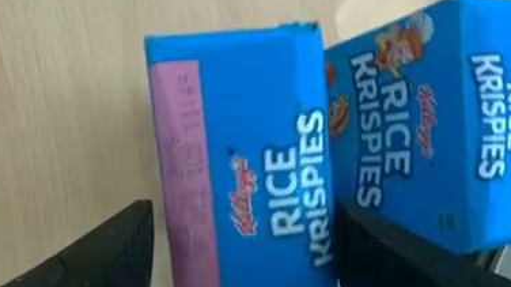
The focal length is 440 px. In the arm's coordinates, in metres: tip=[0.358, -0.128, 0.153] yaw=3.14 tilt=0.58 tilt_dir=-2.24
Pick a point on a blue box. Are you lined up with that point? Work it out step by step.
Blue box: at (242, 184)
Spot straight below the gripper: (244, 219)
Gap right in the picture ≈ -0.007 m
Gap up in the picture ≈ 0.009 m
Picture right, in the arm's axes = (cos(yaw), sin(yaw)) = (cos(3.14), sin(3.14)) = (-1.000, 0.002)
Picture up, in the arm's axes = (-sin(yaw), cos(yaw)) = (-0.002, -1.000)
Move = gap right * picture right + gap up * picture up = -0.007 * (-1.000, 0.002) + 0.009 * (-0.002, -1.000) = (0.007, -0.009) m
Target = tip + move = (0.358, -0.128) + (0.007, -0.009) = (0.365, -0.137) m
Distance to move = sqrt(0.007^2 + (-0.009)^2) = 0.011 m
Lined up (within 0.02 m)? 0.011 < 0.02, so yes
